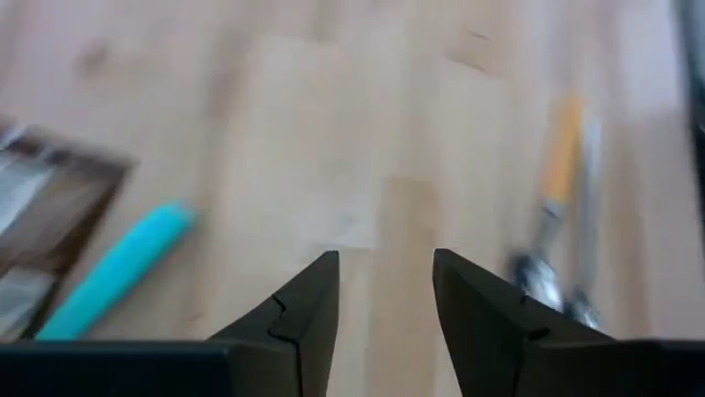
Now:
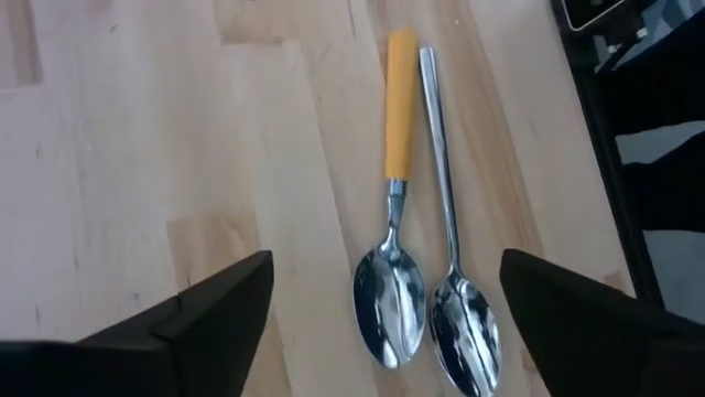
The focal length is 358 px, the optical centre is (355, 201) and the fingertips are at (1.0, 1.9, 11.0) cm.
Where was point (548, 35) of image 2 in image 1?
[678, 143]
